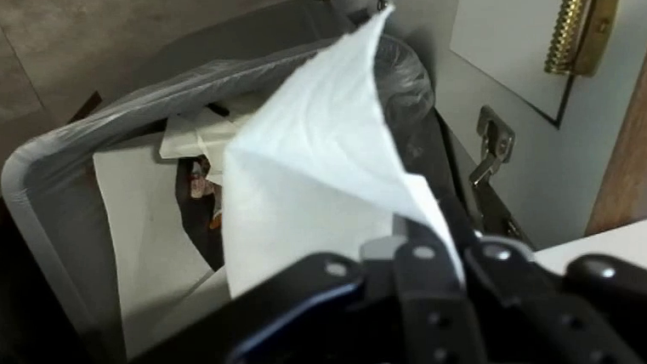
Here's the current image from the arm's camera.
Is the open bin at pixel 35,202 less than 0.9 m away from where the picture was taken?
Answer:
yes
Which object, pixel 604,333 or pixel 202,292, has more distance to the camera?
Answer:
pixel 202,292
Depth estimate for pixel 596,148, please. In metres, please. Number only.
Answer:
0.297
